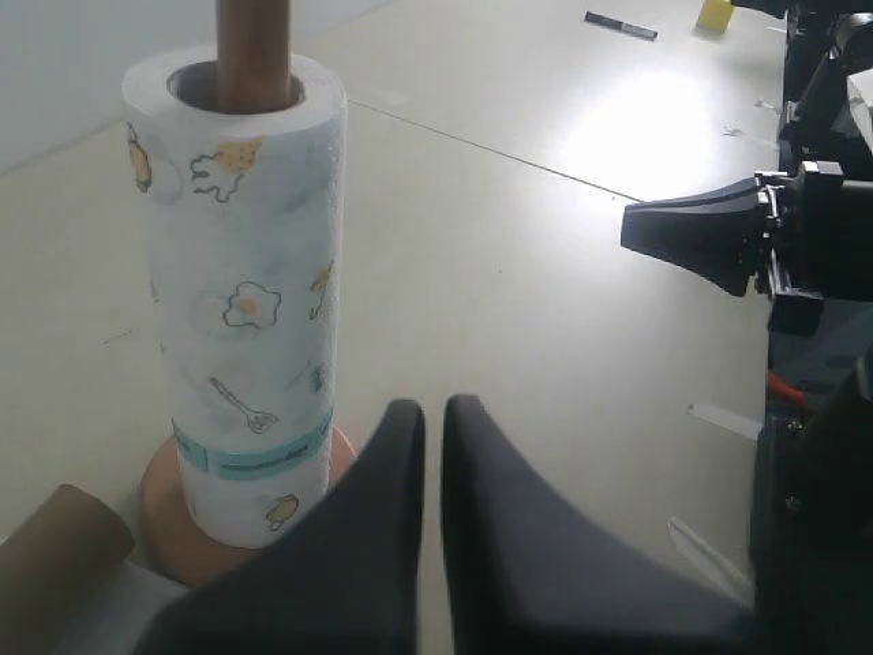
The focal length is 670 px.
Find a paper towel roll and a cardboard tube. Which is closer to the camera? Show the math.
Paper towel roll: pixel (240, 191), depth ≈ 23.3 cm
Cardboard tube: pixel (64, 551), depth ≈ 32.4 cm
Depths: 23.3 < 32.4
Closer: paper towel roll
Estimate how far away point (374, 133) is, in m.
0.800
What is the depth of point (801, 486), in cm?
44.3
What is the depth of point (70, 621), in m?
0.329
